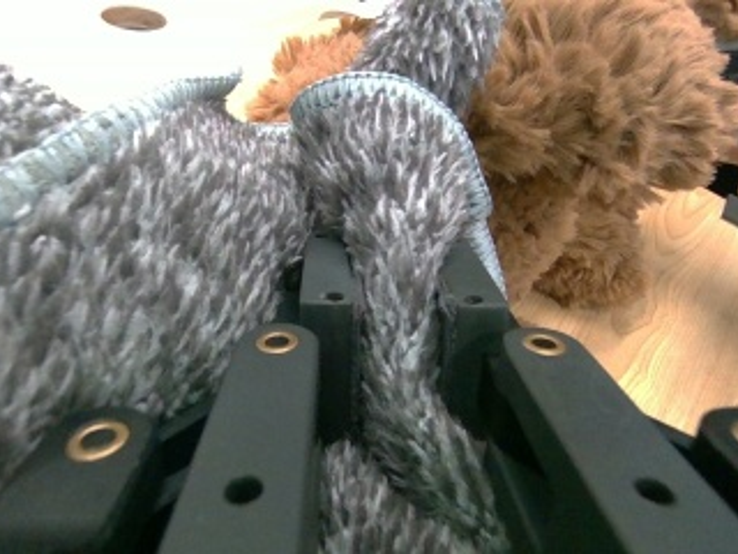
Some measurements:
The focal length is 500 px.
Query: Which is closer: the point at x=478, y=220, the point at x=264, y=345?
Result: The point at x=264, y=345.
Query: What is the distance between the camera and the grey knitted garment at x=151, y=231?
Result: 8.6 centimeters.
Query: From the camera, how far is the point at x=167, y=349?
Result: 7.5 centimeters.
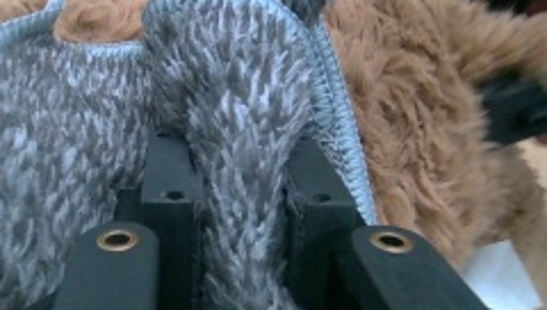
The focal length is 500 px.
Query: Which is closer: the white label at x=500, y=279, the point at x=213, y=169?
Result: The point at x=213, y=169.
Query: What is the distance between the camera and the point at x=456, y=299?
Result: 6.7 centimeters.
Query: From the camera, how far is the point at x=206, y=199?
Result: 9.0 centimeters.
